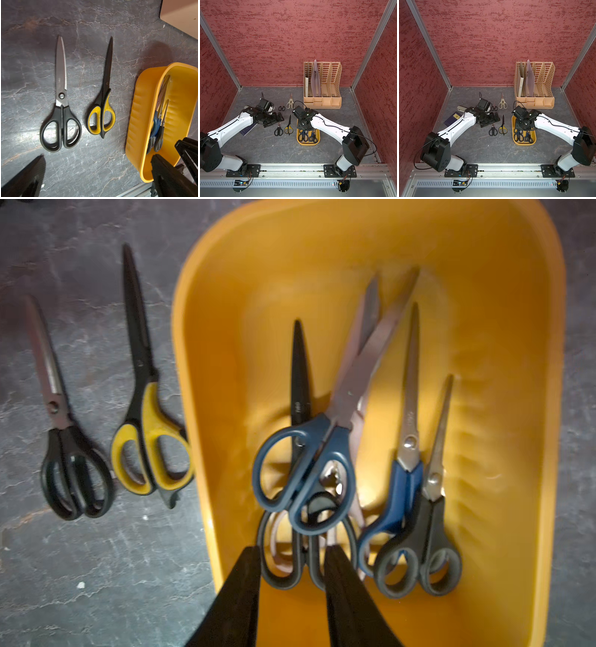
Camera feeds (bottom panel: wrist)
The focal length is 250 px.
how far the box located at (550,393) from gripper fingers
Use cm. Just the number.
12.4
